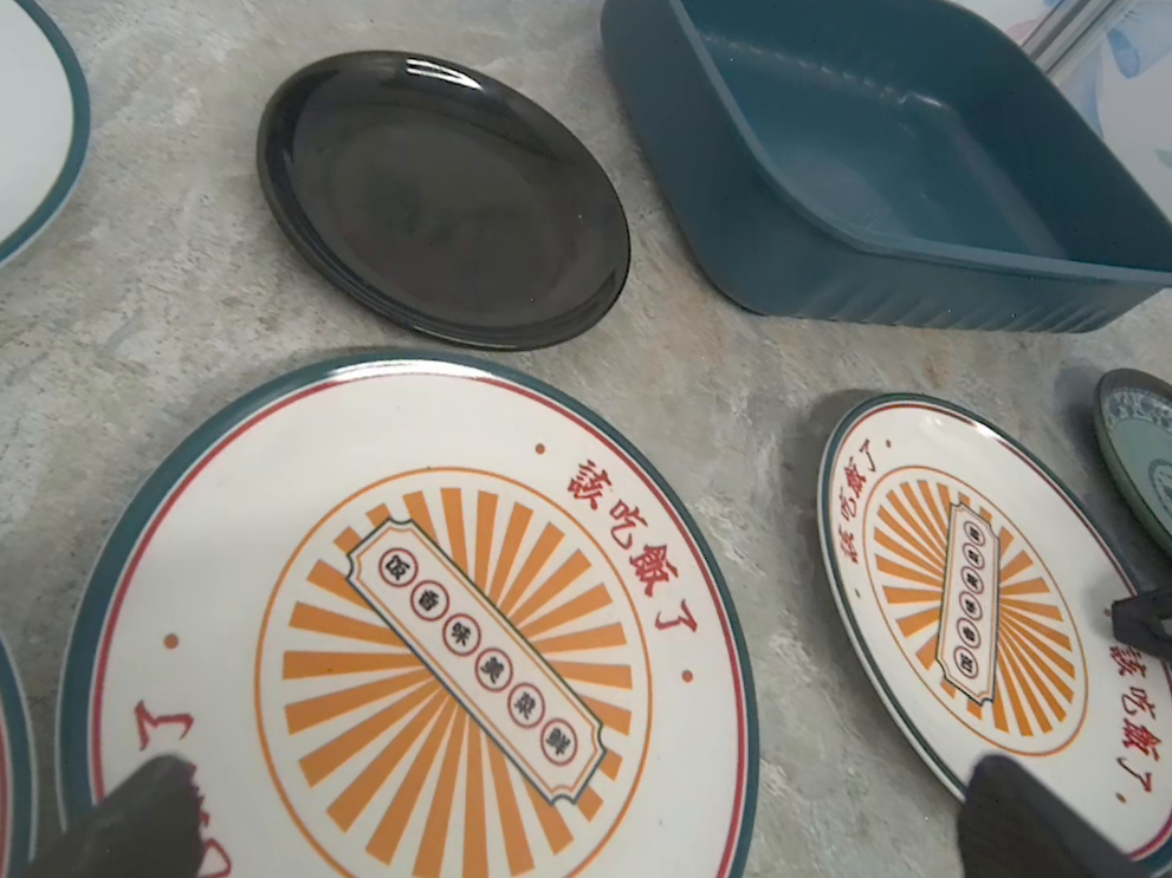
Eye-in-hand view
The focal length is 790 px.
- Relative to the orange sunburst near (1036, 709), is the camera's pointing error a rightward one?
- No
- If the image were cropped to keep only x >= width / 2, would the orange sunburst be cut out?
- No
